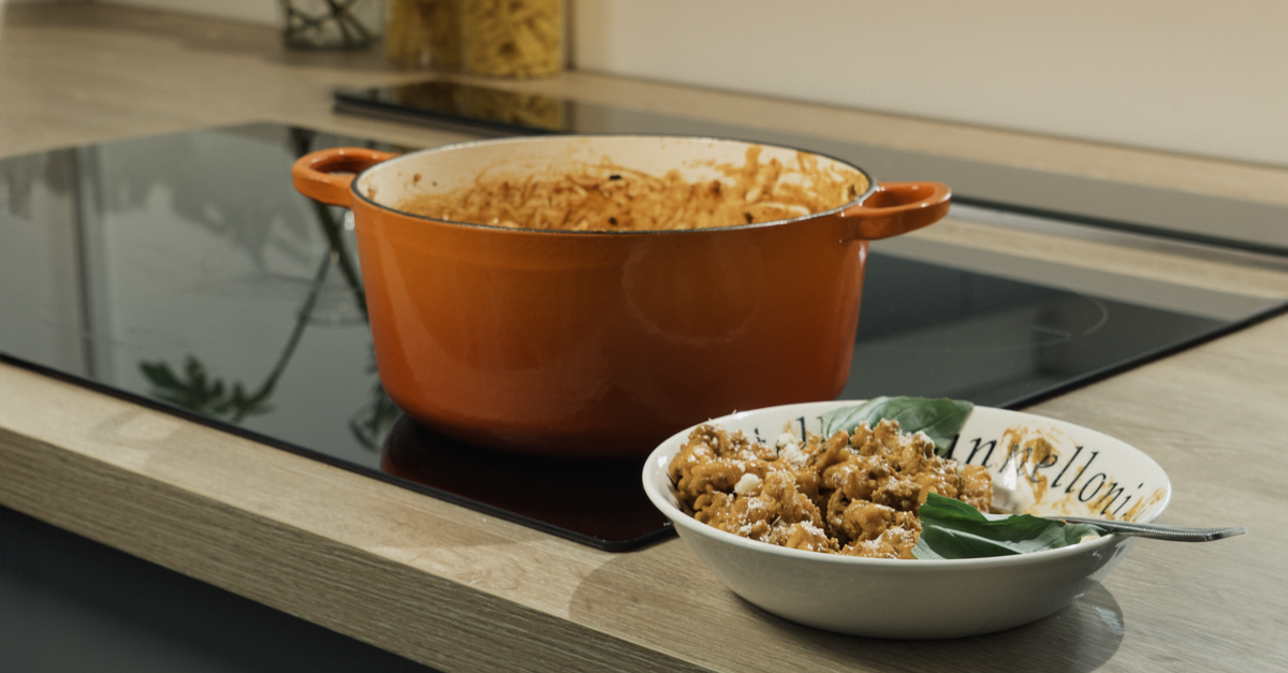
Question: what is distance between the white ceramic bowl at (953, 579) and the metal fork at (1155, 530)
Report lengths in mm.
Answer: 86

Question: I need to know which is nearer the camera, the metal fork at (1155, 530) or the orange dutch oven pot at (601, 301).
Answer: metal fork

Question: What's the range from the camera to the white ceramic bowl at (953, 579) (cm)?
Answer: 80.6

